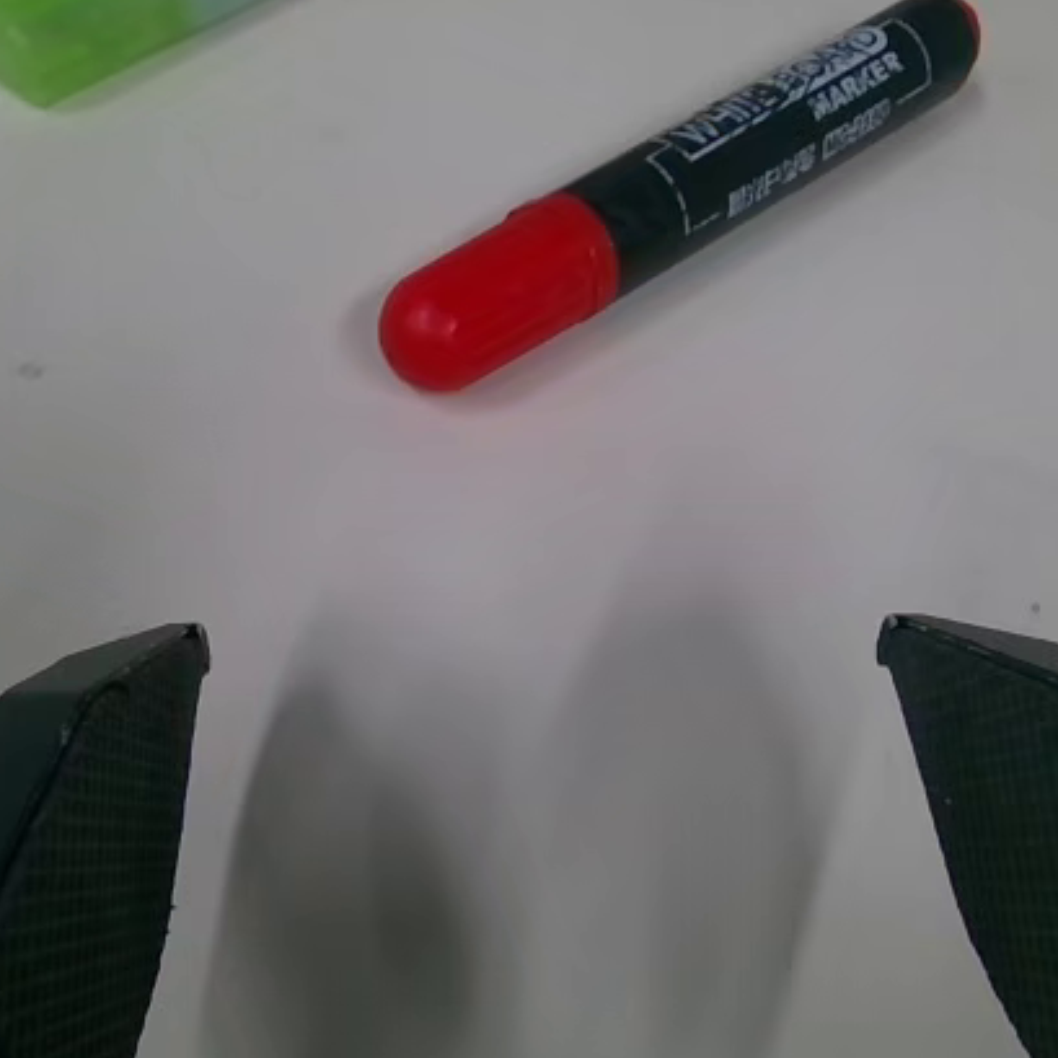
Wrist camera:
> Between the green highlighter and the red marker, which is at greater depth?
The green highlighter.
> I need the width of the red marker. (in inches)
0.7 inches.
